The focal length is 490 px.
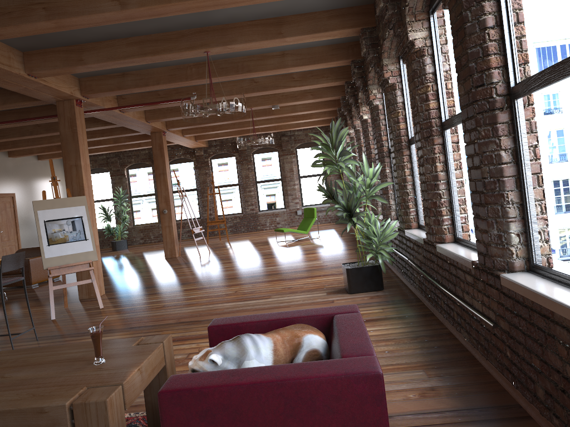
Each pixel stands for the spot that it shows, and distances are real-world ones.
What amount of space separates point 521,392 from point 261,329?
146 centimetres

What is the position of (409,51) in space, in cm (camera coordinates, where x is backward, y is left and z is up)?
(-443, -112, 125)

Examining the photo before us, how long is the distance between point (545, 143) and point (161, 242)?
1558 centimetres

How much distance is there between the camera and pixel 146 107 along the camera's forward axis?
9017mm

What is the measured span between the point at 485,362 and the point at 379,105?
4.60 meters

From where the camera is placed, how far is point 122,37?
6.00 meters

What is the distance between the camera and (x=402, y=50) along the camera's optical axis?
463cm

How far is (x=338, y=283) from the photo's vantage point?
21.5 ft

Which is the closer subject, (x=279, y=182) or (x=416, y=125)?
(x=416, y=125)

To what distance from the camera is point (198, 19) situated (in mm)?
5708

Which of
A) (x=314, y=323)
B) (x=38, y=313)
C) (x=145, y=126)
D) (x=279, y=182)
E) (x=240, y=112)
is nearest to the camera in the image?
(x=314, y=323)

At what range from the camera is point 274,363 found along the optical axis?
235cm

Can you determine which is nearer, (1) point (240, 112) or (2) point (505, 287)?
(2) point (505, 287)

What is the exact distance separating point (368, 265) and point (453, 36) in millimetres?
3329

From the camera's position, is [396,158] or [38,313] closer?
[396,158]

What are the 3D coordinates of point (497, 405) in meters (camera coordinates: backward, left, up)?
(-2.70, -1.17, -1.18)

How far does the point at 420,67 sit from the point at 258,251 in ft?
25.1

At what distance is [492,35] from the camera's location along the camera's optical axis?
2792 mm

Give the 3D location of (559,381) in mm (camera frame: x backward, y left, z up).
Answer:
(-2225, -1239, -863)

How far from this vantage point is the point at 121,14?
4624mm

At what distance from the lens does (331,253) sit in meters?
9.53

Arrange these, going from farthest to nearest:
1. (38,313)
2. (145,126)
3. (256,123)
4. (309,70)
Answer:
(256,123), (145,126), (309,70), (38,313)

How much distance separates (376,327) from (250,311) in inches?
65.6
